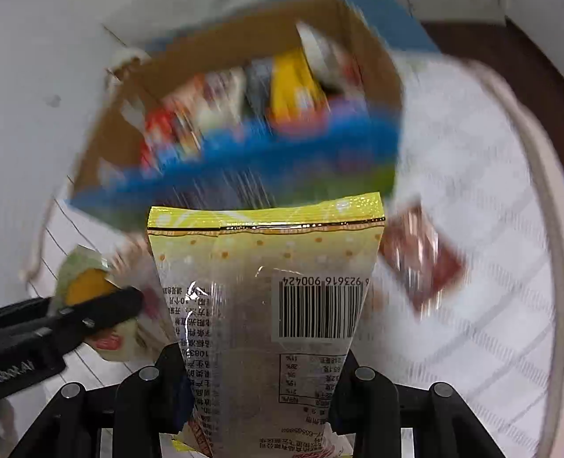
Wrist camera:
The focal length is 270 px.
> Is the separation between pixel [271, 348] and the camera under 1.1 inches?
No
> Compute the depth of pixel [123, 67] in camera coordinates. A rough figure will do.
Approximately 45 inches.
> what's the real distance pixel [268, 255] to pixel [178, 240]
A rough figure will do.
Around 1 inch.
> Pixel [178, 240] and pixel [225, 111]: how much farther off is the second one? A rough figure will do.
by 12 inches
